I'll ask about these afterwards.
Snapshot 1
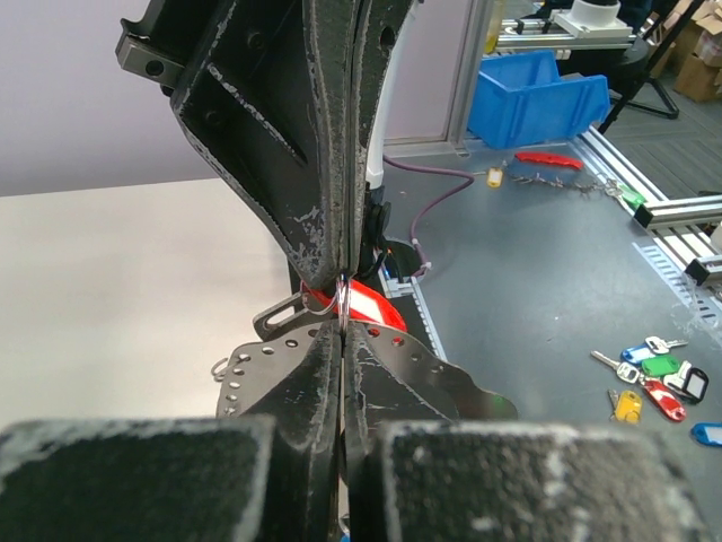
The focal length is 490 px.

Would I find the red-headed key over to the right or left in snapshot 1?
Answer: right
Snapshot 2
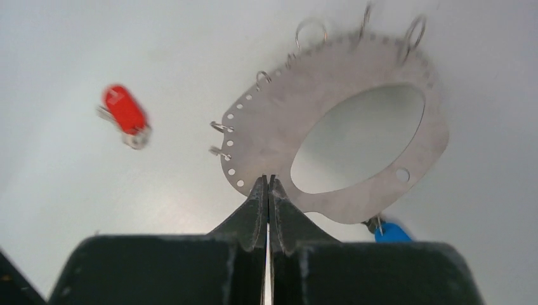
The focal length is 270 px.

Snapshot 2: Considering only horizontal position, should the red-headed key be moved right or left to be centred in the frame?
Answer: right
